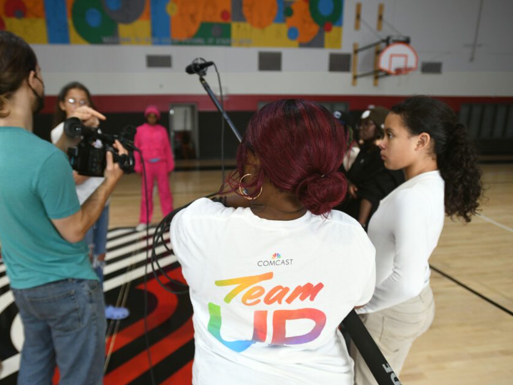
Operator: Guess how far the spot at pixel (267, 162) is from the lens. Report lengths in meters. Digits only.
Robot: 0.86
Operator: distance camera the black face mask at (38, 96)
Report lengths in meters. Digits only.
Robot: 1.30
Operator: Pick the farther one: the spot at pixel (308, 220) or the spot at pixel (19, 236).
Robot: spot at pixel (19, 236)
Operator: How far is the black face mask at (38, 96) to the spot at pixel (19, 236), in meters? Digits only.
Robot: 0.49
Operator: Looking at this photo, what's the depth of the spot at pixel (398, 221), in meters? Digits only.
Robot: 1.21
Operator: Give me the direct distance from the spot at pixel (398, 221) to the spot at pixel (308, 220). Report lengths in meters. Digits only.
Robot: 0.46
